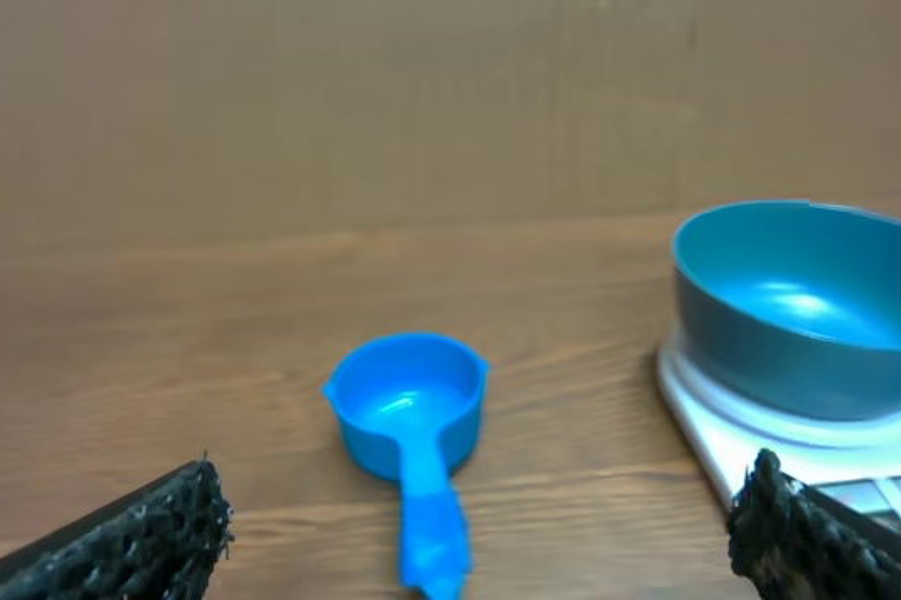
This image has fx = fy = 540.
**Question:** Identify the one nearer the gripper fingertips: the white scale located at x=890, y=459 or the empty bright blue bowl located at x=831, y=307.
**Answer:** the white scale

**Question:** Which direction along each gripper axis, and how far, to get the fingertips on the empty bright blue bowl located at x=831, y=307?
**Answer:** 0.231 m to the right / 0.092 m down / 0.256 m forward

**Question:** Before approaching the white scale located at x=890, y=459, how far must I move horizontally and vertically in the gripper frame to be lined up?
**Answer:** 0.208 m to the right / 0.124 m down

